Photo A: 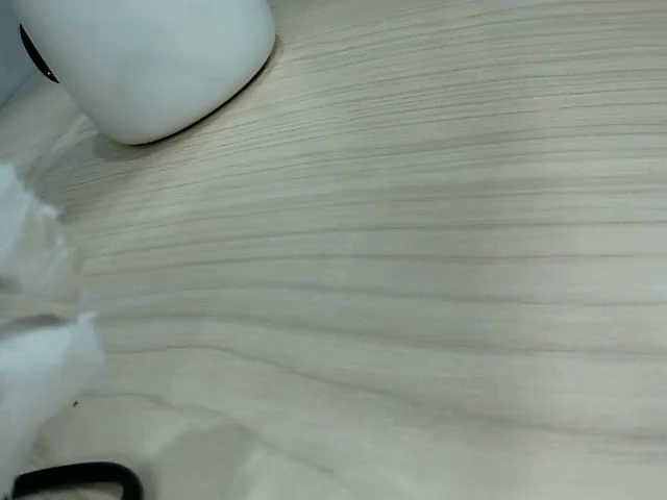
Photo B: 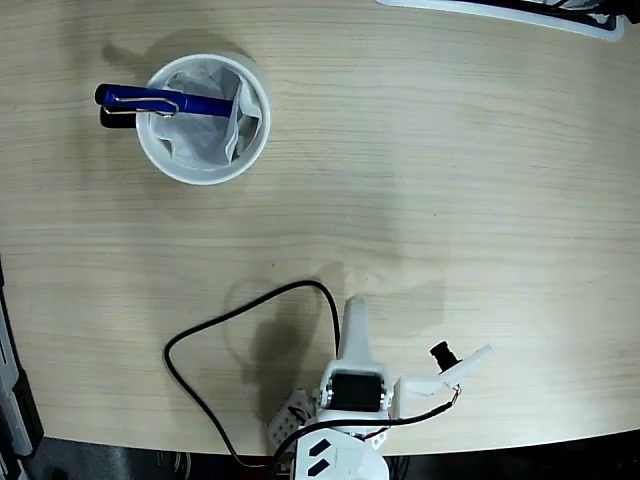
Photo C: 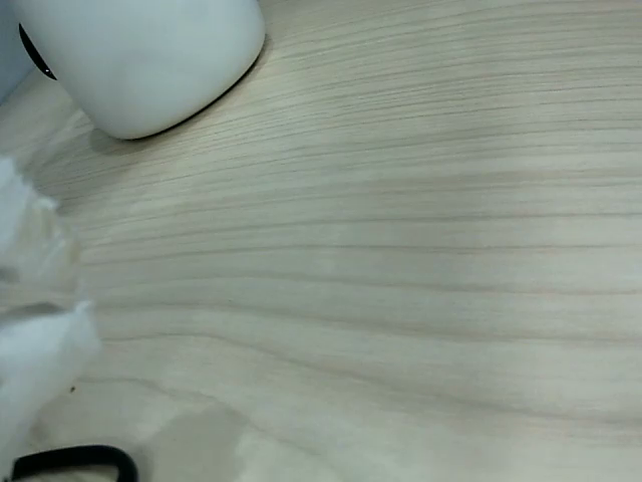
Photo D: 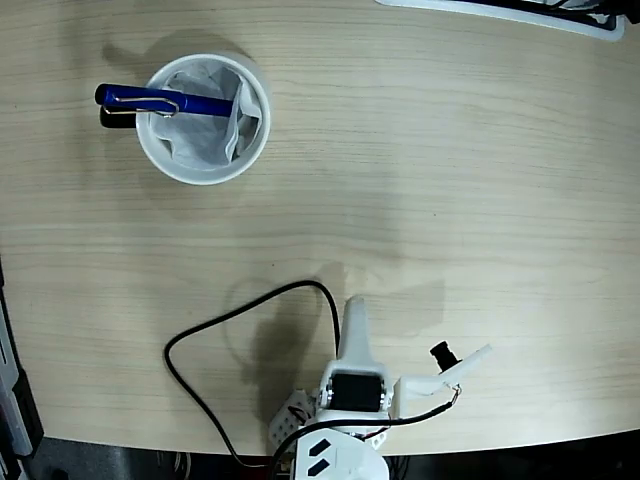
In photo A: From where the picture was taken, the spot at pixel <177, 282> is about 10.0 cm away.
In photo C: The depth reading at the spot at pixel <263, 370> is 7.7 cm.
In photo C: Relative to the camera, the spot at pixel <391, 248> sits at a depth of 8.1 cm.
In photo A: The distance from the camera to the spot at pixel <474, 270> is 7.5 cm.
